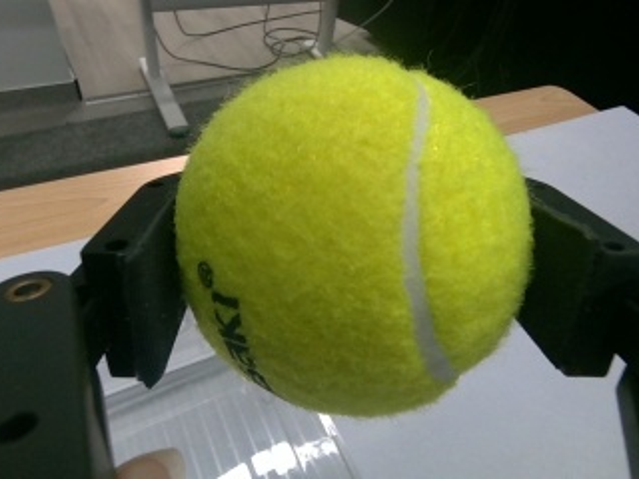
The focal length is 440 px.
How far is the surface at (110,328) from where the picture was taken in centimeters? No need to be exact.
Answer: 8
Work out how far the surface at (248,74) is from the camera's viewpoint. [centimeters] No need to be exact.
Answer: 197
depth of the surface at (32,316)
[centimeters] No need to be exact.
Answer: 7
